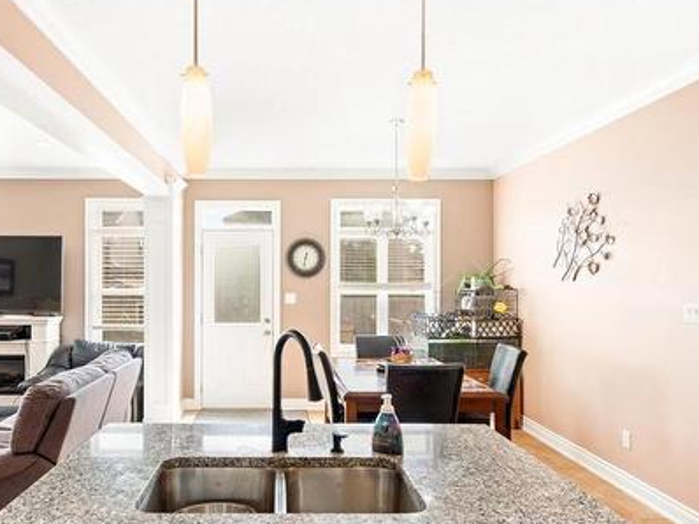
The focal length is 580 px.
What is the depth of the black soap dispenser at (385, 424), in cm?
154.2
